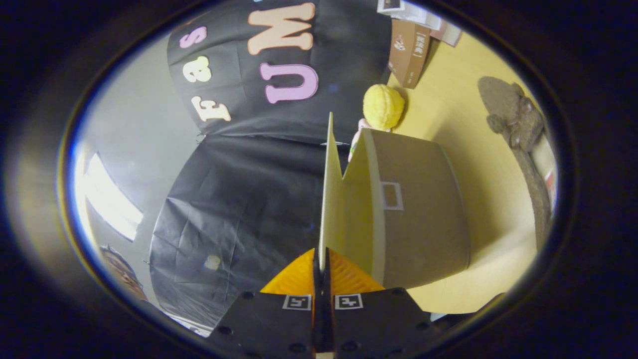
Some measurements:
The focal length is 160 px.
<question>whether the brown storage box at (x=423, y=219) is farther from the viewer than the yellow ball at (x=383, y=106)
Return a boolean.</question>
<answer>False</answer>
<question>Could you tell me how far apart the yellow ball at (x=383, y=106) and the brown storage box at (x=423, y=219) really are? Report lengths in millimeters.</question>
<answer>364 millimeters.</answer>
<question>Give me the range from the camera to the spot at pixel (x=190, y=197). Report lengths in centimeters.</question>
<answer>79.0 centimeters.</answer>
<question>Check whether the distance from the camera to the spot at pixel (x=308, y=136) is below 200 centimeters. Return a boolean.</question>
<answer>True</answer>
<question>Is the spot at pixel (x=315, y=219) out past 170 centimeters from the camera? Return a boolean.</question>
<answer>False</answer>
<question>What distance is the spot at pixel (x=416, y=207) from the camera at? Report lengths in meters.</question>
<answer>0.174 meters.</answer>
